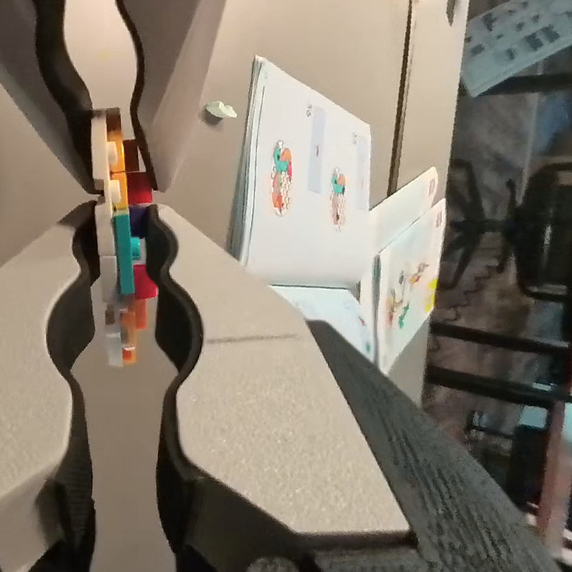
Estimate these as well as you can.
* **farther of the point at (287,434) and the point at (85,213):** point at (85,213)
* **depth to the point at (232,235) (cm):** 32.5
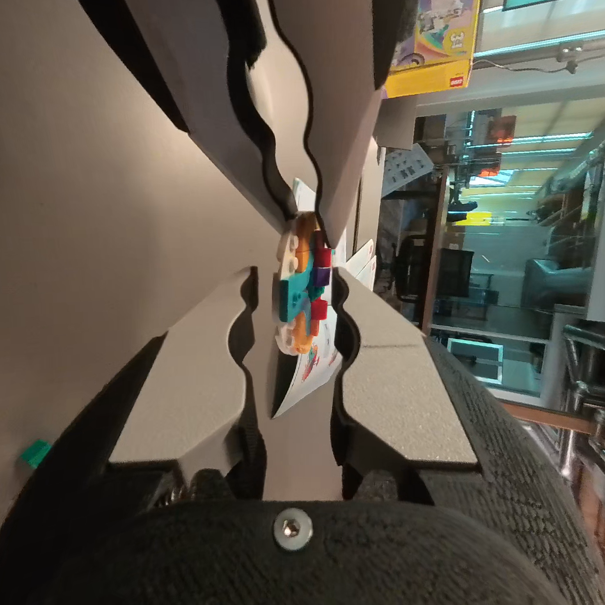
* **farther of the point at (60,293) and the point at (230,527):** point at (60,293)
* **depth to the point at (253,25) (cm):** 10.8
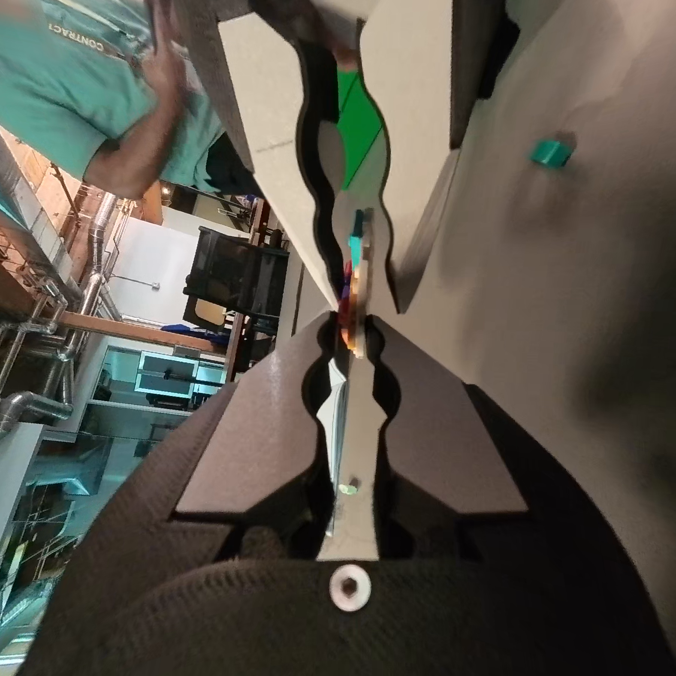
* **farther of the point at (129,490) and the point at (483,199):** point at (483,199)
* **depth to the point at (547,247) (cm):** 14.0
